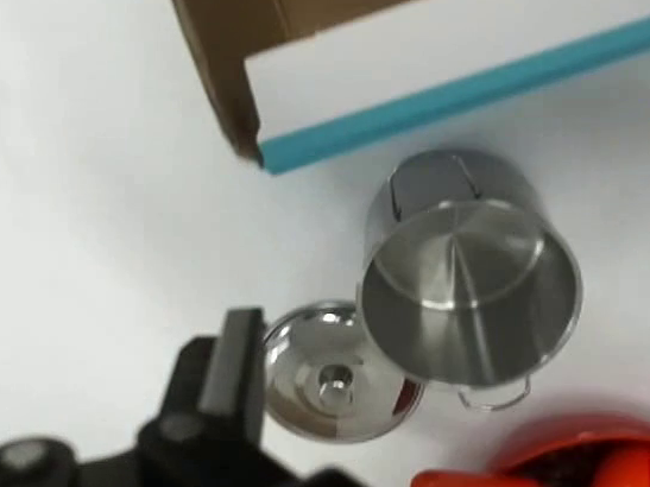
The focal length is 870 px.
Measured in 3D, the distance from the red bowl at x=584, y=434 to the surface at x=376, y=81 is 10.3 in.
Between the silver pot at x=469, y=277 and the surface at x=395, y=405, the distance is 3.5 in.
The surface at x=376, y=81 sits 9.1 in from the camera.
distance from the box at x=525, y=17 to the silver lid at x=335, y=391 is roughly 11.3 in
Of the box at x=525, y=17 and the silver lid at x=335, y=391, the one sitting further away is the silver lid.
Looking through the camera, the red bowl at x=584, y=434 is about 16.7 in away.
